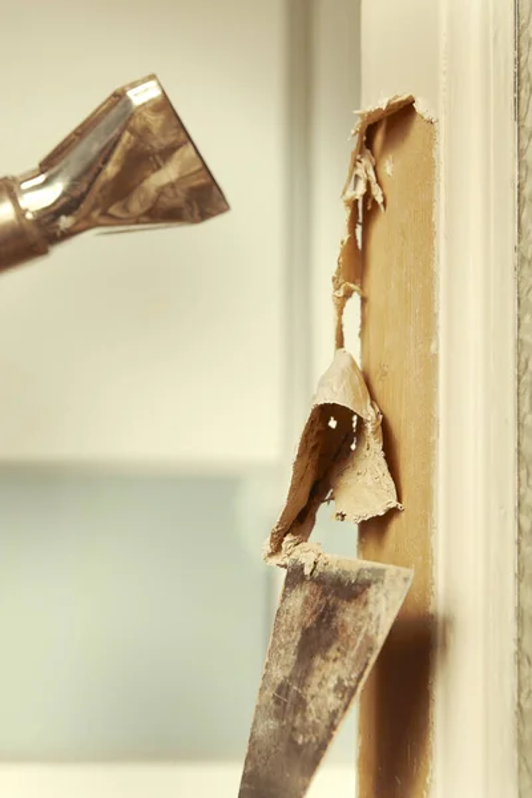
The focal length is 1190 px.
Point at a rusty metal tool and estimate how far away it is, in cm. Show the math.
Location: (315, 663)
Opposite edges: (265, 796), (358, 561)
Size in pixels = sqrt((358 - 265)^2 + (796 - 561)^2) = 253 px
Actual size ≈ 10.0 cm
Distance from the camera = focal length * actual size / size in pixels = 1190 * 10.0 / 253 = 47.0 cm
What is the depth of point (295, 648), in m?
0.488
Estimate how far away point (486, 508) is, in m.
0.444
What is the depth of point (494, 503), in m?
0.444
